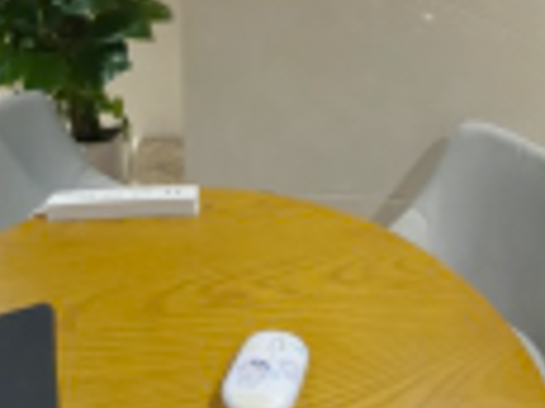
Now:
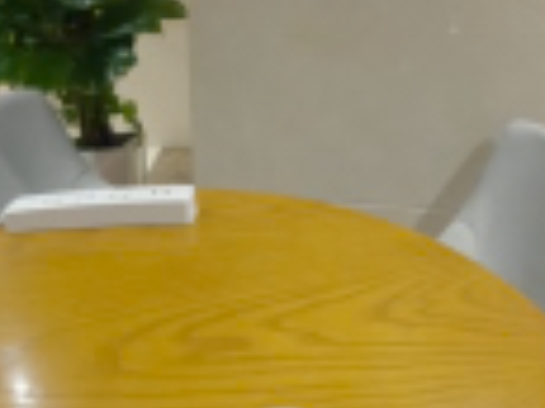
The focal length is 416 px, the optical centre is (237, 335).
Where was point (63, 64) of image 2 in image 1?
[60, 65]
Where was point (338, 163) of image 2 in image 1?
[310, 160]
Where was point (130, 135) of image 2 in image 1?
[117, 129]
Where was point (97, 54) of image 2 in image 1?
[92, 57]
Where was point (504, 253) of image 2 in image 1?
[454, 237]
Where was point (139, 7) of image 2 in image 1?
[132, 13]
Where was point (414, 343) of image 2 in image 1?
[358, 297]
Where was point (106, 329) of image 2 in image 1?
[148, 290]
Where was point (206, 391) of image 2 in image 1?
[221, 325]
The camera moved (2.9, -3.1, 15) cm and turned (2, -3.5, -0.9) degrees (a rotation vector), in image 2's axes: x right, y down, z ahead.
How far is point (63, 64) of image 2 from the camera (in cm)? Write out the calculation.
Match in image 1: (60, 65)
Lens distortion: too large to triangulate
Depth by eye ≈ 105.8 cm
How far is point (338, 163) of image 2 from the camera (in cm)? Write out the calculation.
Match in image 1: (310, 160)
Lens distortion: too large to triangulate
Depth by eye ≈ 85.9 cm
